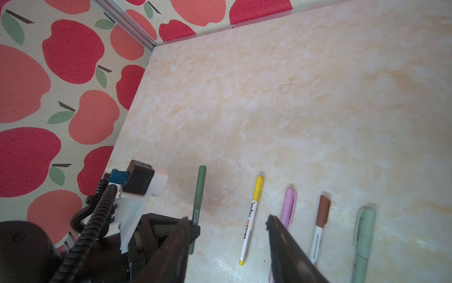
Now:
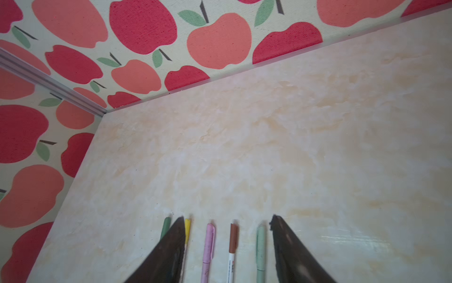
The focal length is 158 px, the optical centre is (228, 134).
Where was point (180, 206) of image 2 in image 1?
[249, 160]
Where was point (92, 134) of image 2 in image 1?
[142, 68]
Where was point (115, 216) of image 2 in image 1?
[173, 155]
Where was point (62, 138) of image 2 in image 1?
[117, 67]
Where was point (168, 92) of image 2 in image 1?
[231, 26]
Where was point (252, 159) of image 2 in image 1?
[360, 124]
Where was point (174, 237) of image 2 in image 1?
on the gripper
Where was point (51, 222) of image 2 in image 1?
[111, 146]
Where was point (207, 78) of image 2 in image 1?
[289, 10]
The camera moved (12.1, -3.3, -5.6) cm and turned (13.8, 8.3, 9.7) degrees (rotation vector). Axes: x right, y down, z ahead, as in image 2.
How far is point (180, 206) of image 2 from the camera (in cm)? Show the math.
In image 1: (249, 160)
Lens distortion: small, but non-square pixels can throw off triangulation
Depth by eye ≈ 36.3 cm
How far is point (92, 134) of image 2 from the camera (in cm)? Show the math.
In image 1: (142, 68)
Lens distortion: small
Without the rotation = (142, 68) rotated by (-13.8, -8.3, -9.7) degrees = (109, 123)
Disparity in x = 109 - 92 = 17 px
Pixels from centre = 109 - 228 = -119 px
Depth = (focal length × move right - pixels from centre × move ahead) / disparity = (158 × 12.1 - (-119) × (-5.6)) / 17 = (1911.8 - 666.4) / 17 = 1245.4 / 17 = 73.3 cm
